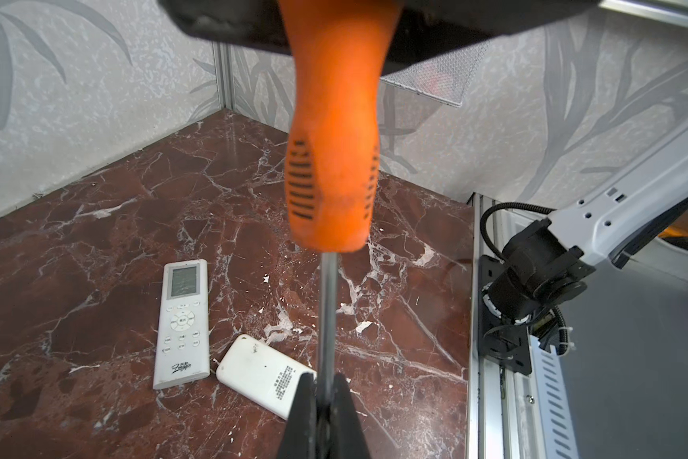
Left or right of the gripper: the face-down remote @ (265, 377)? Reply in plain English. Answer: To reach the face-down remote @ (265, 377), the hand has to go left.
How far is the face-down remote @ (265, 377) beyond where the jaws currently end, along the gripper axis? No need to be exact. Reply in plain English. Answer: The approach-axis offset between the TCP and the face-down remote @ (265, 377) is 14 cm.
